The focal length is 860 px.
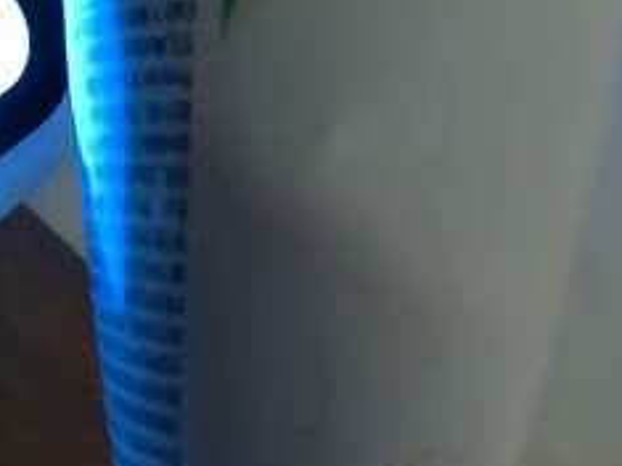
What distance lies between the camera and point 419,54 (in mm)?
58

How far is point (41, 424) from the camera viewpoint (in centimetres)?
22.2

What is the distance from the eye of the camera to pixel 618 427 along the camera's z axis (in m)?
0.262

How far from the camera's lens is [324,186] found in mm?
58

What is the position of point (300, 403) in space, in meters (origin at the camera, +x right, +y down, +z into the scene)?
(-0.001, 0.012, 0.058)

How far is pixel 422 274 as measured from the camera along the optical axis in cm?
6.0

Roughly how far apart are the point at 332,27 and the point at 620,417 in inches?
9.08

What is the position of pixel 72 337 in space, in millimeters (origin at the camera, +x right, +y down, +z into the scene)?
(-67, 30, 239)

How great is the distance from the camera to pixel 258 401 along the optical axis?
0.059 meters

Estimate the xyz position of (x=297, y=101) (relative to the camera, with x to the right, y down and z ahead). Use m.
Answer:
(-0.001, -0.008, 0.057)

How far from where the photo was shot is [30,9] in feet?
0.445

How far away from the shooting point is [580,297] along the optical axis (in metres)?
0.225

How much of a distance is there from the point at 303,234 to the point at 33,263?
7.57 inches

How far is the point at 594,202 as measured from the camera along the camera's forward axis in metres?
0.201
